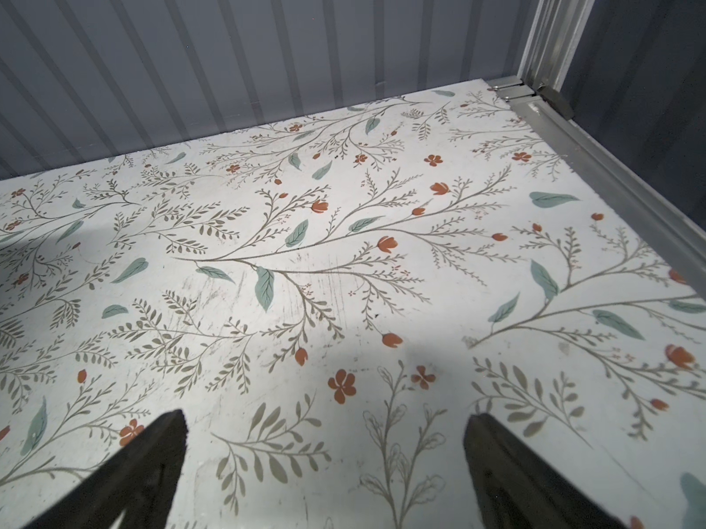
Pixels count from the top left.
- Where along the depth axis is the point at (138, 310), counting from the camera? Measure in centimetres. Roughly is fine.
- approx. 22 cm
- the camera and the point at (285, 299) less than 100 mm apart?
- nope
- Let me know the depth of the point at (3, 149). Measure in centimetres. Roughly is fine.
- approx. 38 cm
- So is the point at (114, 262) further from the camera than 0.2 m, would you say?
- yep
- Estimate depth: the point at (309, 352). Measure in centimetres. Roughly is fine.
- approx. 19 cm
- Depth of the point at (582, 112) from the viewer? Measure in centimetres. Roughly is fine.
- approx. 34 cm
